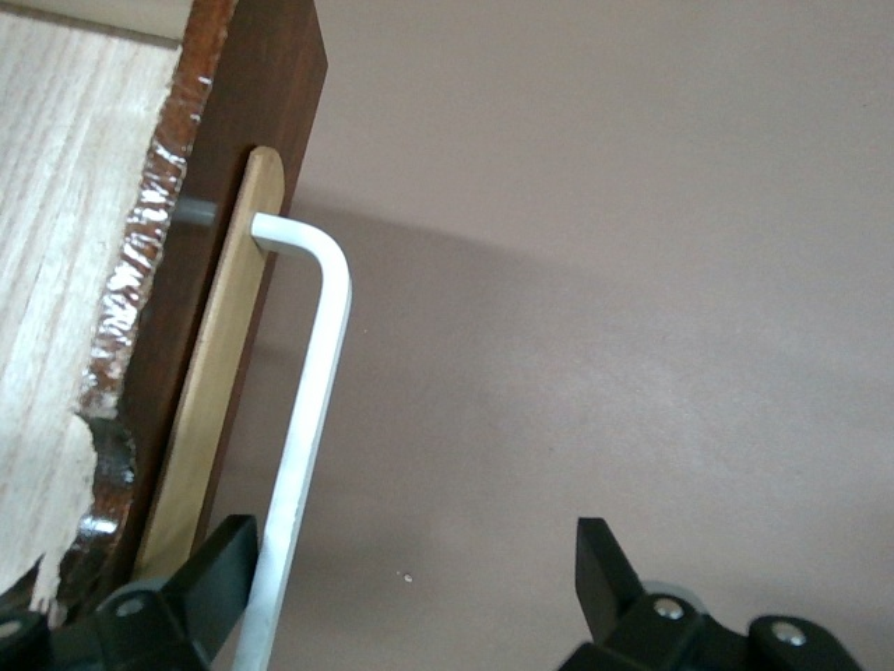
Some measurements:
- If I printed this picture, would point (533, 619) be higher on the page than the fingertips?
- No.
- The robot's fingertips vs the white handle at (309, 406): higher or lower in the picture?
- The robot's fingertips are lower in the picture.
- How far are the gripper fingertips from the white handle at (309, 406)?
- My estimate: 2.3 inches.
